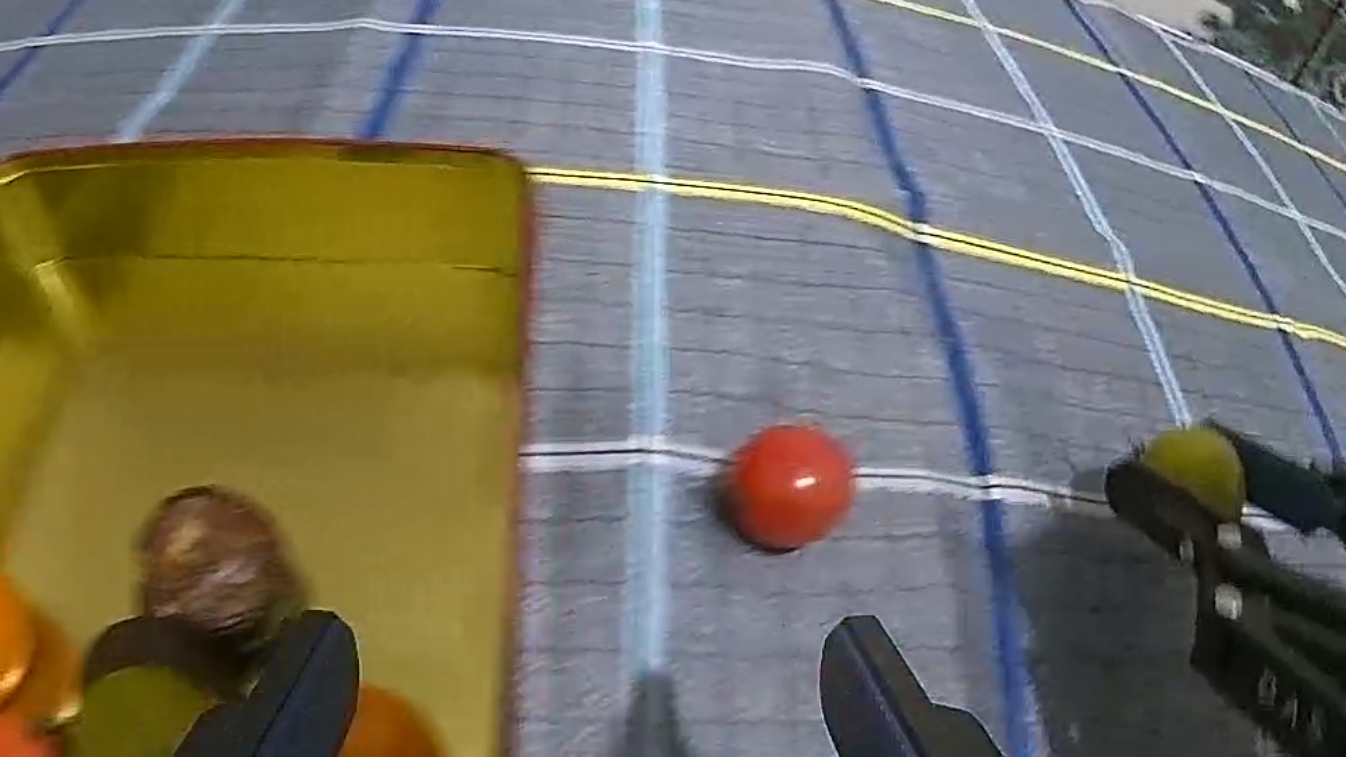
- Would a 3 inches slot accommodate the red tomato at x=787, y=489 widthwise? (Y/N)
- Y
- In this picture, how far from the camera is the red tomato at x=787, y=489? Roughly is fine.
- 8 inches
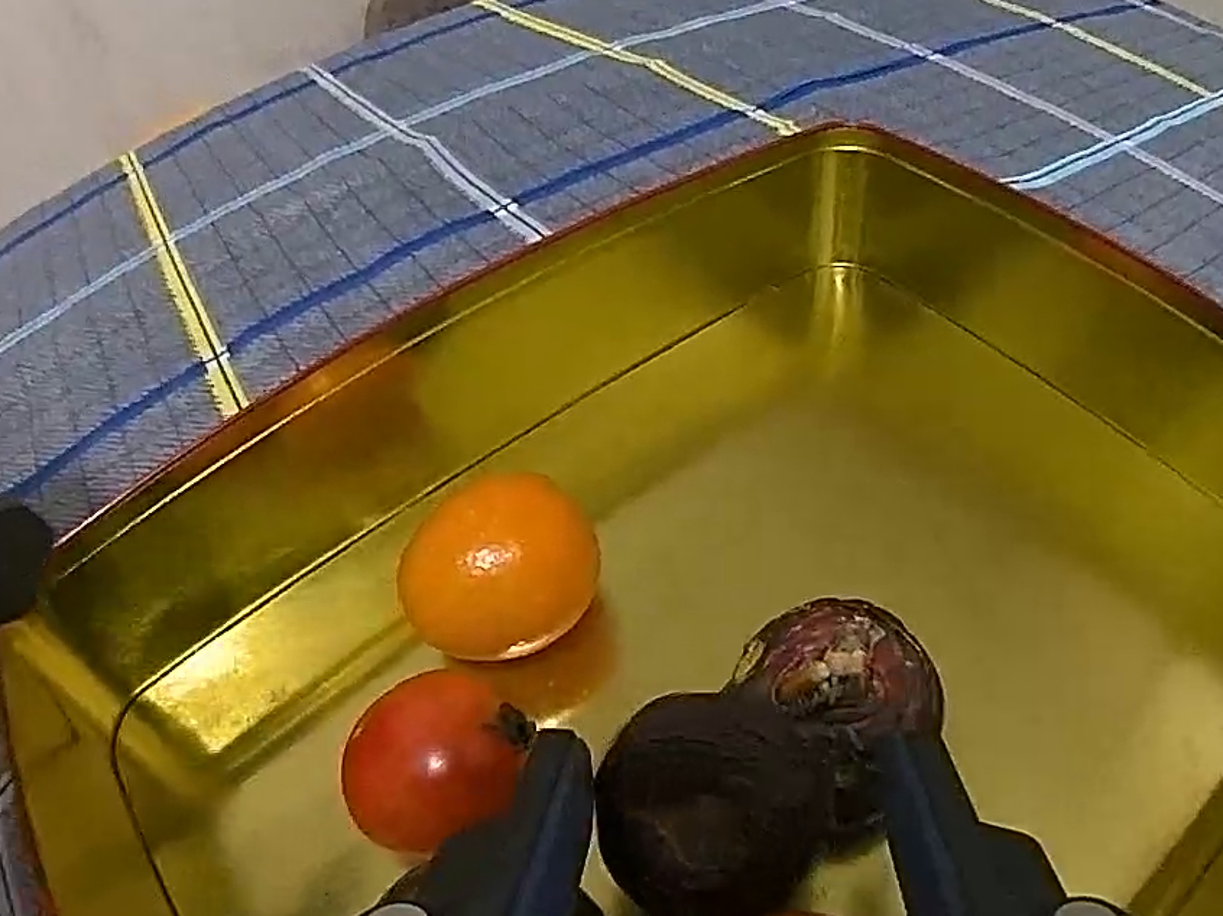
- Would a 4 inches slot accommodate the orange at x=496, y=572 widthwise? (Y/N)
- Y
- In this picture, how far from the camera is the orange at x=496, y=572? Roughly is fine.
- 6 inches
